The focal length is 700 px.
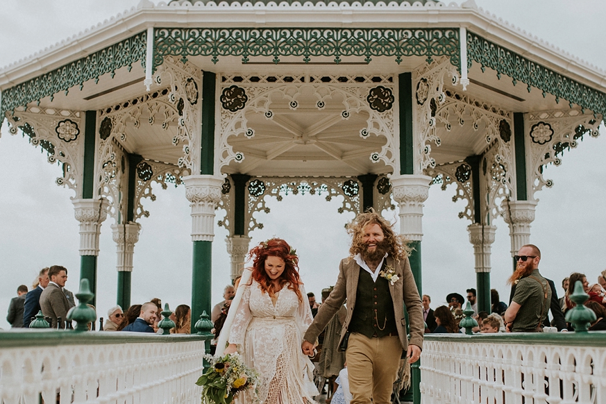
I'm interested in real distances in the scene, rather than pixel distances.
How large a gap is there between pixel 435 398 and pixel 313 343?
5.52 ft

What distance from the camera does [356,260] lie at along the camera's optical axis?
5263 millimetres

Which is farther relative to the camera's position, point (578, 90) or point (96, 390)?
point (578, 90)

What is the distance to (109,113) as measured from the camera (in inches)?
451

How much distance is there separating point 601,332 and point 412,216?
21.3 ft

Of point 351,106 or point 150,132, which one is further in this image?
point 150,132

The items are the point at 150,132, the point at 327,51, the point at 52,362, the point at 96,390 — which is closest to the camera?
the point at 52,362

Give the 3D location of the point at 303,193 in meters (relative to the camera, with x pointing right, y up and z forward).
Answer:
(0.00, 0.19, 15.80)

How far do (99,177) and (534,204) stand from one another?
705 centimetres

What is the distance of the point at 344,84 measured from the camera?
9.83 meters

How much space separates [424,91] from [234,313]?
522cm

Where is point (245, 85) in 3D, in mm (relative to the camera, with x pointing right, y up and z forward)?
(-802, 1618, 9858)

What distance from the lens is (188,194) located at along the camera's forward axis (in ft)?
31.0

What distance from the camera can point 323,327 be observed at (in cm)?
527

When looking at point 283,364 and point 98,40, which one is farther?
point 98,40

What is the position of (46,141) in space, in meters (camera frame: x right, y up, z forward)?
(-4.22, 1.00, 11.67)

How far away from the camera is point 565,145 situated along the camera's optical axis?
11690 millimetres

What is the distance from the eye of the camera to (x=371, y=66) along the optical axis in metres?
9.55

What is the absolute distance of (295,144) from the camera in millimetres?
13300

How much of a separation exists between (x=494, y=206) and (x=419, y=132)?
338cm

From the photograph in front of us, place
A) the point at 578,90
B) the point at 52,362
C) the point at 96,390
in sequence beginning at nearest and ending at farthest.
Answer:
the point at 52,362 → the point at 96,390 → the point at 578,90

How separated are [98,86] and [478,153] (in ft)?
23.9

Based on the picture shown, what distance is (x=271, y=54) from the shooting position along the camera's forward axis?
8.65 m
